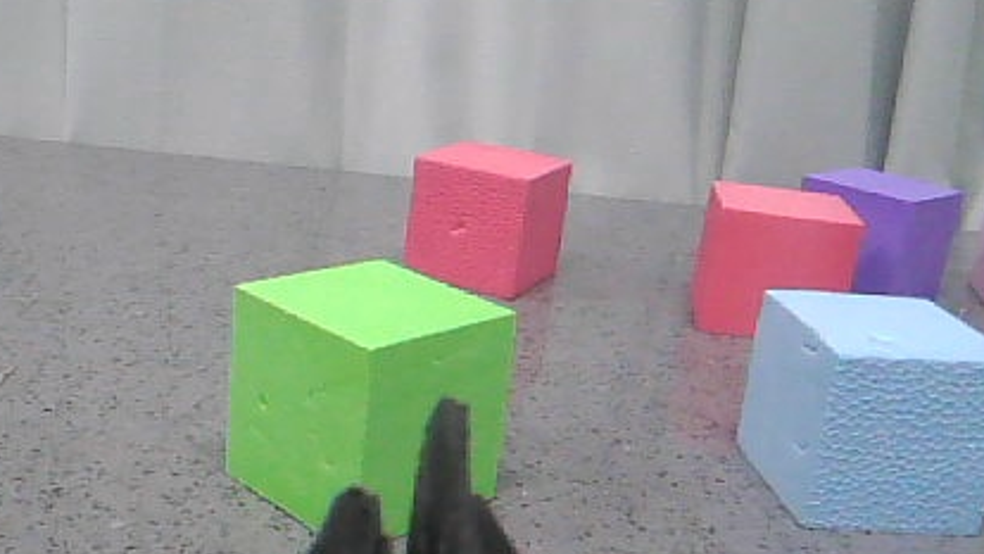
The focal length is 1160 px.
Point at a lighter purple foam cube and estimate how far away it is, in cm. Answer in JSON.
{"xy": [909, 215], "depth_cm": 57.7}
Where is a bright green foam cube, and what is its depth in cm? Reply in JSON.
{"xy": [350, 353], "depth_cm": 31.0}
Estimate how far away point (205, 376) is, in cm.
43.2
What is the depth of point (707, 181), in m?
0.802
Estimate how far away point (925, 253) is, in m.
0.603
